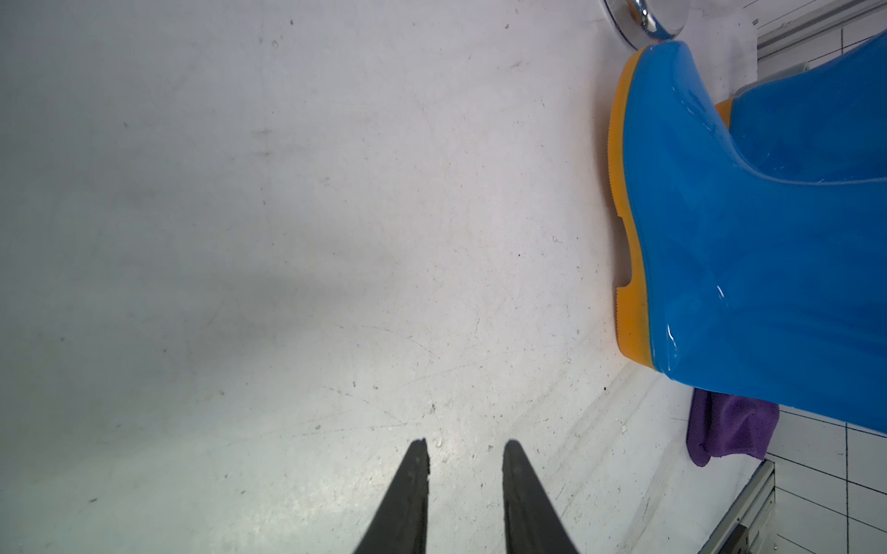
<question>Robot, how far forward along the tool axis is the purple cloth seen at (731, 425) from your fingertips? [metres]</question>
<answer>0.175 m</answer>
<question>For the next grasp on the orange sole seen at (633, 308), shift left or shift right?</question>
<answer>right</answer>
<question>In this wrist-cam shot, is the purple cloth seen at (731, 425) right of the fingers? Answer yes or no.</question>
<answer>yes</answer>
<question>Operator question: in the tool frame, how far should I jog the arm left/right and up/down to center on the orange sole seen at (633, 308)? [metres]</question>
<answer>right 0.141 m, down 0.043 m</answer>
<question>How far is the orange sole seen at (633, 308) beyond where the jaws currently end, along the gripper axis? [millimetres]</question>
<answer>146 mm</answer>
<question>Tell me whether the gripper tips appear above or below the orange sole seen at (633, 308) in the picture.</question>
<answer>below</answer>
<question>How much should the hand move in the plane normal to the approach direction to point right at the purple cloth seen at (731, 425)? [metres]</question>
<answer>right 0.309 m, down 0.206 m</answer>
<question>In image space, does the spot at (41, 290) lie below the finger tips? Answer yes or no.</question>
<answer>no</answer>
